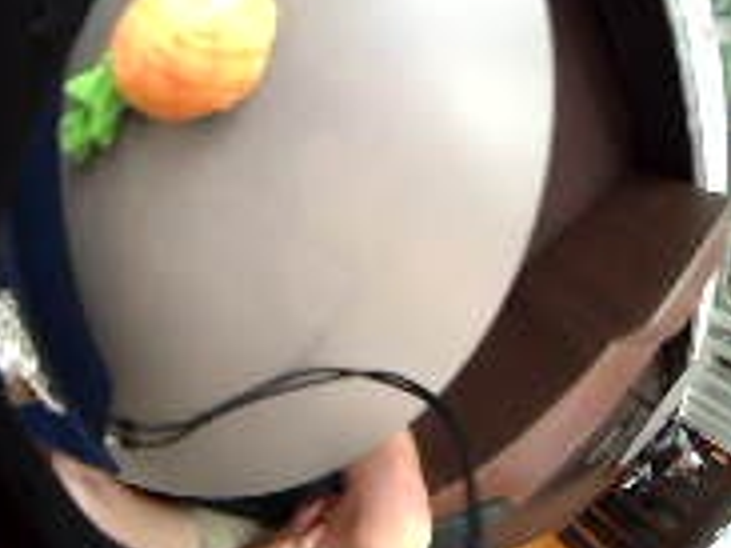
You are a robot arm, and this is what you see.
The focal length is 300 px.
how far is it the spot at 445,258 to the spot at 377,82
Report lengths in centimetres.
Around 17.3 centimetres
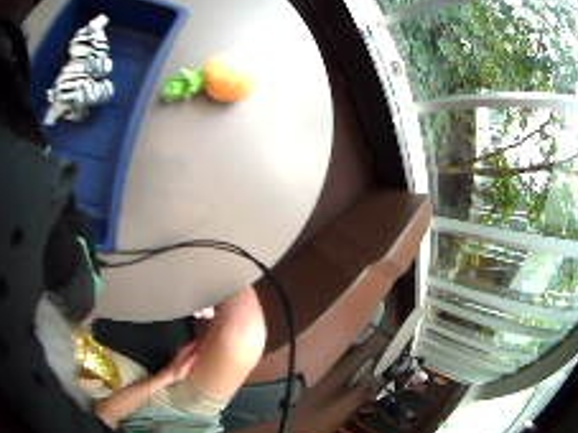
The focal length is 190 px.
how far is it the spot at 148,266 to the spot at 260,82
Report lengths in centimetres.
Around 45.7 centimetres
